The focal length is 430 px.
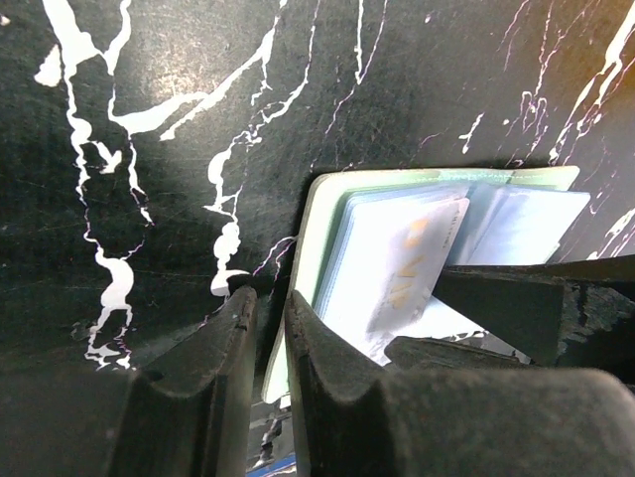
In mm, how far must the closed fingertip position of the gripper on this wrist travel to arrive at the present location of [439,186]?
77

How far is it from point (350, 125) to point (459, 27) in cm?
4.5

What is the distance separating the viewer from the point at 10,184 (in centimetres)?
8.6

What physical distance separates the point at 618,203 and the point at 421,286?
0.19 metres

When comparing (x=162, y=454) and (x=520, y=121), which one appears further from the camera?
(x=520, y=121)

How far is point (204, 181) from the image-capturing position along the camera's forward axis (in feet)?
0.37

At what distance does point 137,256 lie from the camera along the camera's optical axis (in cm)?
11.5

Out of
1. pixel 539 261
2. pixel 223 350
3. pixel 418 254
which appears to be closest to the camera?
pixel 223 350

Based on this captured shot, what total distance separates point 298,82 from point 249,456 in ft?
0.64

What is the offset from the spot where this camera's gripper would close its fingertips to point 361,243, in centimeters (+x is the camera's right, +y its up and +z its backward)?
(3.2, 1.7, -0.5)

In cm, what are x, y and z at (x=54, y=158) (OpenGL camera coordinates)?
(-5.8, 1.8, -8.9)

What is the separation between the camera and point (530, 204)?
0.20m

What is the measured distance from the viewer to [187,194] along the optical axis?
0.11m

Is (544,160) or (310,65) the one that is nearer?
(310,65)

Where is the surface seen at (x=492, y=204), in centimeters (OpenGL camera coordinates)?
(7.4, 1.5, -19.1)

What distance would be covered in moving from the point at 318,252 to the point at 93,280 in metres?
0.07

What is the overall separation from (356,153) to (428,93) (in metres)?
0.03

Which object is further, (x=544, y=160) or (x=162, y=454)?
(x=544, y=160)

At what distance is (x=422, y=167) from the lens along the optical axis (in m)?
0.16

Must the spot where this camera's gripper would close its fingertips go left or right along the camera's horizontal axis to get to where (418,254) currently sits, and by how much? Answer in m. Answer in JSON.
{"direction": "right", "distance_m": 0.057}

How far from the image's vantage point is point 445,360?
0.16 m

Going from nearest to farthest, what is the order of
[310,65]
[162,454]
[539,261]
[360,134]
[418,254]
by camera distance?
[162,454] < [310,65] < [360,134] < [418,254] < [539,261]

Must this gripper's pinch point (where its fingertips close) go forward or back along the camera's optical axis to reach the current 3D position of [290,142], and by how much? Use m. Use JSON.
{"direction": "back", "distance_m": 0.026}

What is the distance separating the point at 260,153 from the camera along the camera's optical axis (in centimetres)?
11.9

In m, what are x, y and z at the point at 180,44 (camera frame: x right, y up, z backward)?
(-0.030, 0.042, -0.091)

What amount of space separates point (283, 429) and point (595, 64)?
222 mm

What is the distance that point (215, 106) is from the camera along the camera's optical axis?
0.341 ft
